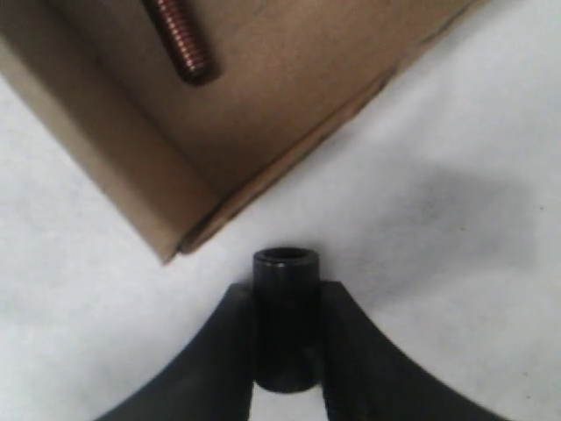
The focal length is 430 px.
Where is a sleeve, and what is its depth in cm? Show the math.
Position in the image: (285, 337)
Edge pixels: (286, 247), (289, 392)
Apparent size = sqrt((289 - 286)^2 + (392 - 247)^2) = 145 px
True size ≈ 3.7 cm
Depth = focal length * true size / apparent size = 430 * 3.7 / 145 = 11.0 cm
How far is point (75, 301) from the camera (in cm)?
12.5
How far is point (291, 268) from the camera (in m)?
0.108
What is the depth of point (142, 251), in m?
0.125
